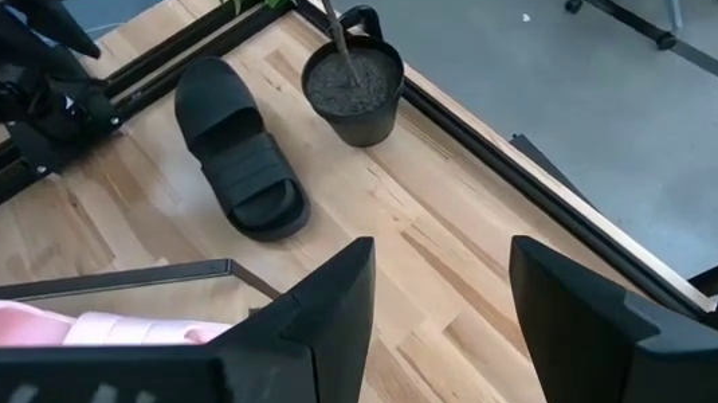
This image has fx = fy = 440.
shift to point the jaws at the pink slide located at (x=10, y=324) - 26.8 cm to the left and 13.0 cm down.
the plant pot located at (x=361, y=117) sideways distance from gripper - 6.3 cm to the left.
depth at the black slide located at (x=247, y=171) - 50.9 cm.
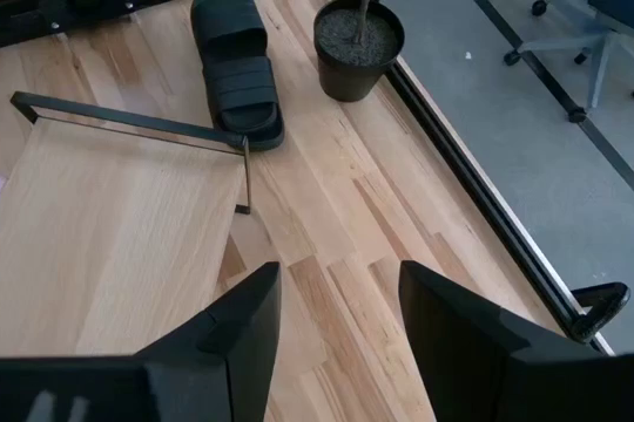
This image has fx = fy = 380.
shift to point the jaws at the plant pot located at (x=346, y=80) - 3.9 cm to the right and 4.1 cm up.
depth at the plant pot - 51.1 cm.
